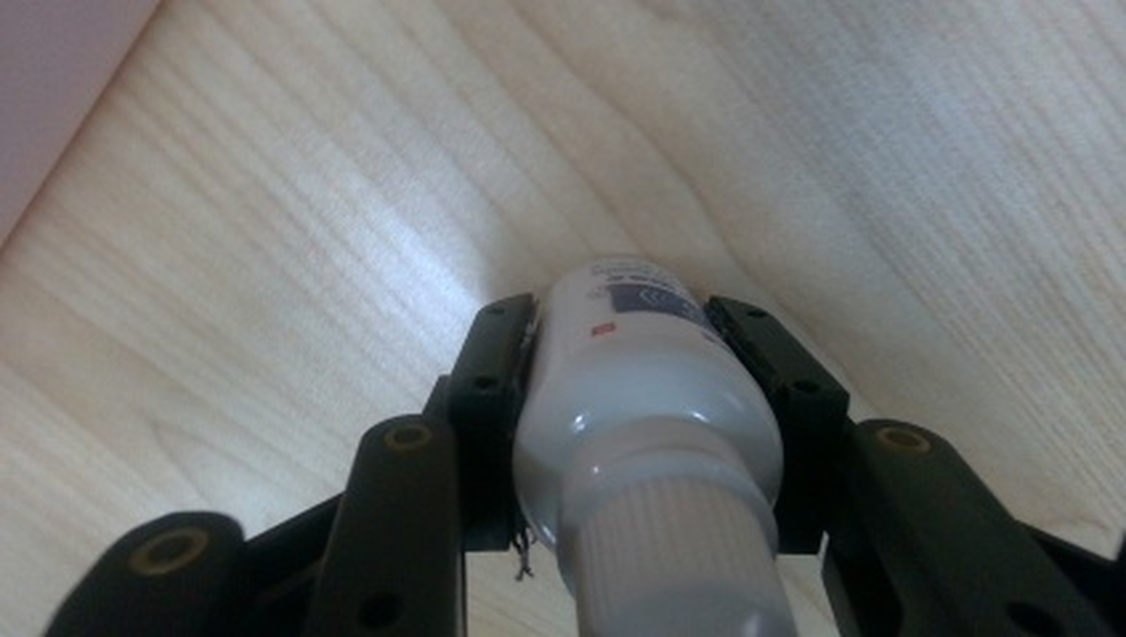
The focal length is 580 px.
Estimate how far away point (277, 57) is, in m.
0.099
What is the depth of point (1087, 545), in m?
0.124
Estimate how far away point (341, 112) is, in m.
0.101
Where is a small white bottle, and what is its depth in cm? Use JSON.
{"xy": [646, 455], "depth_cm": 6.1}
